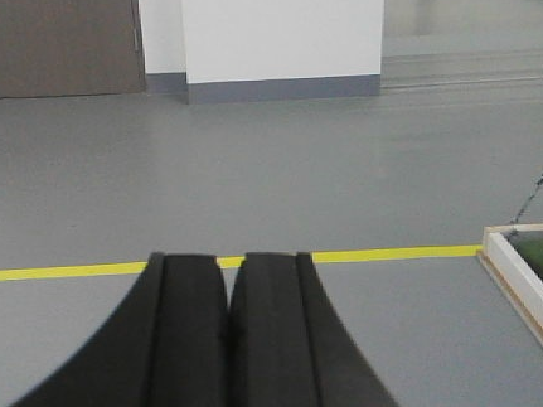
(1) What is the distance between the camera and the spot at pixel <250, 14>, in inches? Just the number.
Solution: 112.5
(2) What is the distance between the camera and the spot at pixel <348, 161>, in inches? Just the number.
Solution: 93.7
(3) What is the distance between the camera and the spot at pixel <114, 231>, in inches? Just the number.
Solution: 76.8
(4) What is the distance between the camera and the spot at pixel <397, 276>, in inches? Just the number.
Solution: 67.6
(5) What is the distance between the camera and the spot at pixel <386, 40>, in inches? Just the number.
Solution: 120.3
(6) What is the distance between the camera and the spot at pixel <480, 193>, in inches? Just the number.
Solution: 84.1
